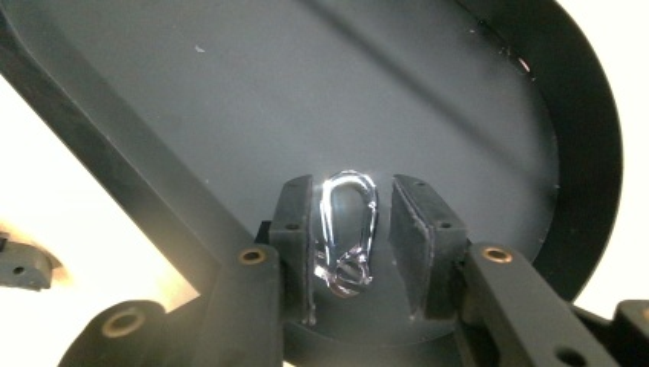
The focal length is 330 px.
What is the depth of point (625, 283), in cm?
13.0
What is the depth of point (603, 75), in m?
0.11
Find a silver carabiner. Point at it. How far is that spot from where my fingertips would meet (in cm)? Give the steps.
Where the fingertips would meet: pixel (350, 208), depth ≈ 11.2 cm
Silver carabiner: pixel (345, 274), depth ≈ 11.8 cm
Ahead = object depth - fingertip depth = 11.8 - 11.2 = 0.6 cm
Right of the fingertips ≈ -0.1 cm
Down from the fingertips ≈ 2.4 cm
Straight-line distance = sqrt(ahead^2 + right^2 + down^2) = sqrt(0.6^2 + (-0.1)^2 + 2.4^2) = 2.5 cm
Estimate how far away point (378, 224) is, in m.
0.12
